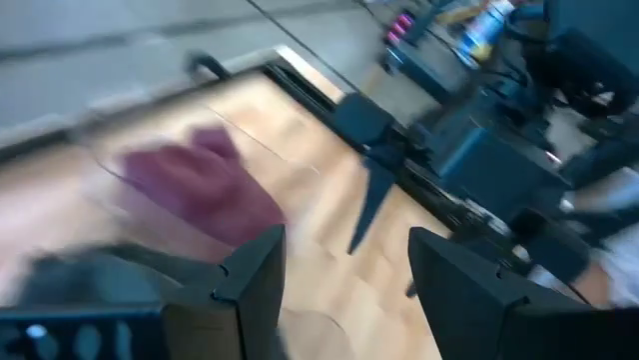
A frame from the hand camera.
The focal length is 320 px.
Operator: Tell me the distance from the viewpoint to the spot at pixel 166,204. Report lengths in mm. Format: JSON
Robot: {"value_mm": 339}
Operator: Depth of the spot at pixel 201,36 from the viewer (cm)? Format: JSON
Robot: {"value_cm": 219.9}
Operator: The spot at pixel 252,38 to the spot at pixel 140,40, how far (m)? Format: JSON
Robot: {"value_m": 0.875}
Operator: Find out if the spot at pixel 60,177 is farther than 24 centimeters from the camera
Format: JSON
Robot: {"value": true}
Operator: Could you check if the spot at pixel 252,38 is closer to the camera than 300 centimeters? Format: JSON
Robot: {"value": true}
